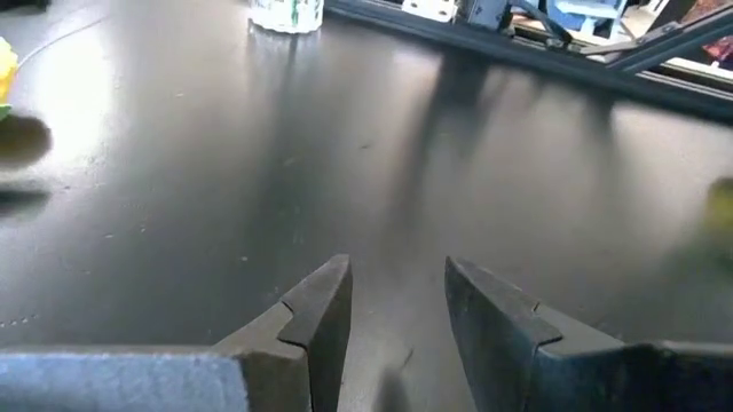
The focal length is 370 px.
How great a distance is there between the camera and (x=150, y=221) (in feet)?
0.523

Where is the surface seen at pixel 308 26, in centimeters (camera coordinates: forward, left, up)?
(33.5, 5.5, 16.6)

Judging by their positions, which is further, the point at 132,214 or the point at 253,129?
the point at 253,129

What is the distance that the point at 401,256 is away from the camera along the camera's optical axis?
17.0 cm

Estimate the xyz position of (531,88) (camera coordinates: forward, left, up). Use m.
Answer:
(0.335, -0.148, 0.110)

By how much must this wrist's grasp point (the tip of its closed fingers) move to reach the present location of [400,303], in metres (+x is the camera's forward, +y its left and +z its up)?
(0.043, -0.003, -0.020)

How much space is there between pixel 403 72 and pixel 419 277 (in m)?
0.208

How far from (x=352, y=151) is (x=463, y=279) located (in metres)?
0.145

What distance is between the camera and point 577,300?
0.170m

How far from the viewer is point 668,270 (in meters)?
0.195

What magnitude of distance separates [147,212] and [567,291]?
0.638 feet

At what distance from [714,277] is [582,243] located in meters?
0.073

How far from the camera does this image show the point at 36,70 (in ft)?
0.736

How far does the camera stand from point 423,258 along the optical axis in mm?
172

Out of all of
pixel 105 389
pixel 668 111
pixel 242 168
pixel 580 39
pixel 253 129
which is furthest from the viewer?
pixel 580 39

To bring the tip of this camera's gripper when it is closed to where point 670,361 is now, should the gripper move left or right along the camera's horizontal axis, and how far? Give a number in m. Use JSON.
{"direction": "right", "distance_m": 0.020}

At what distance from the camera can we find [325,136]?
226 mm

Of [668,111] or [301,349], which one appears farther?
[668,111]

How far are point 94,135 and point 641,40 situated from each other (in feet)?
1.479

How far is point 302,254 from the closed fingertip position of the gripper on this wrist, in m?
0.065

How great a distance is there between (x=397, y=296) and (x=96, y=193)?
142 millimetres

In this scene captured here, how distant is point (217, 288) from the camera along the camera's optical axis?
5.62 inches

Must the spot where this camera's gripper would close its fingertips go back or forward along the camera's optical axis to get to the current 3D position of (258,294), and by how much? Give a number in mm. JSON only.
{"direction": "forward", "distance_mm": 34}

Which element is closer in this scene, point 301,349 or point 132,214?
point 301,349

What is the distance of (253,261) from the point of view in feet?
0.506

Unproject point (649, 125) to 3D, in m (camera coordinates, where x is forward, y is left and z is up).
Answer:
(0.323, -0.247, 0.074)

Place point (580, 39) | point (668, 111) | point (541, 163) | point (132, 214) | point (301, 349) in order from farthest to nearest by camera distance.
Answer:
point (580, 39) > point (668, 111) > point (541, 163) > point (132, 214) > point (301, 349)
